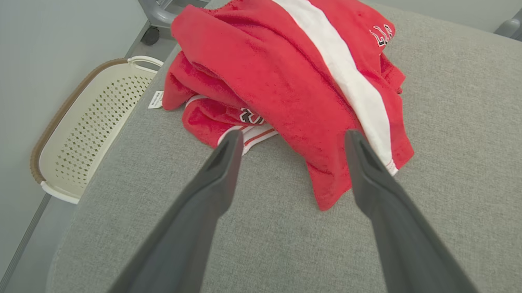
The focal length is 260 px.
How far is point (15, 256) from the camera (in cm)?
43.5
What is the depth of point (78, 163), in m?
0.53
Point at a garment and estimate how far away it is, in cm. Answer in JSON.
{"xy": [282, 69], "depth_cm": 20.1}
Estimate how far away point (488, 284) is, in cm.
21.3
